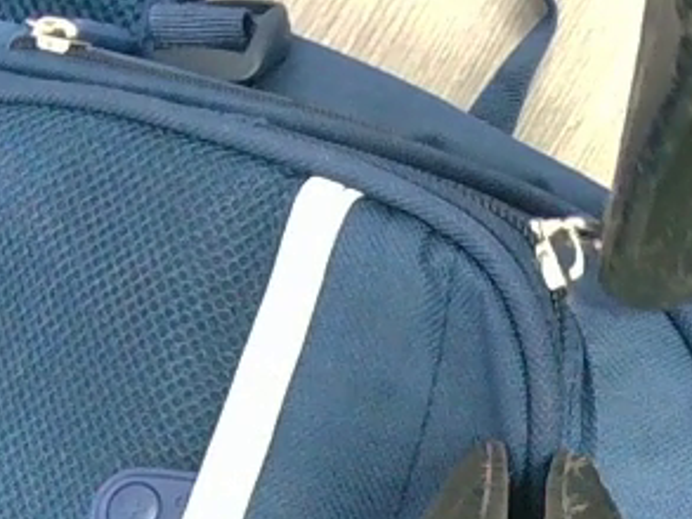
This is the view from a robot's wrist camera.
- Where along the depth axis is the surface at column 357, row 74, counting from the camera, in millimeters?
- Its depth is about 272 millimeters.
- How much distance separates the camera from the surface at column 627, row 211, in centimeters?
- 13.9 centimeters.
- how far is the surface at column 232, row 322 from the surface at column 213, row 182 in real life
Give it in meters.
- Best guess: 0.025 meters.
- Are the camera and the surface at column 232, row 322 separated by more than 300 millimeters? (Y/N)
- N
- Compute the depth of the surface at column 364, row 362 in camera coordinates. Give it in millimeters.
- Estimated at 157 millimeters.
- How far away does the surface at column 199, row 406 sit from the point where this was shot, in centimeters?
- Around 16.3 centimeters.
